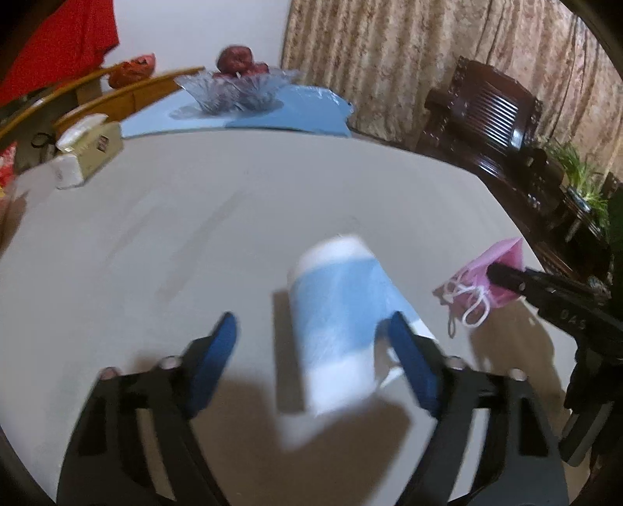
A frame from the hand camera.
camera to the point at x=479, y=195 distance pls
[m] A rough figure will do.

Roughly 0.31 m from the viewpoint.

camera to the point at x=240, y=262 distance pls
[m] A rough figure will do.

Roughly 0.16 m from the viewpoint.

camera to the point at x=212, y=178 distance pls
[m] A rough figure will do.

Roughly 0.23 m from the viewpoint.

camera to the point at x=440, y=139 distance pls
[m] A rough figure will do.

Roughly 0.98 m from the viewpoint.

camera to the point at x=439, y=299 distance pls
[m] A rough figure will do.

Roughly 0.16 m from the viewpoint.

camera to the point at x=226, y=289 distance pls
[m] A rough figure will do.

Roughly 0.15 m from the viewpoint.

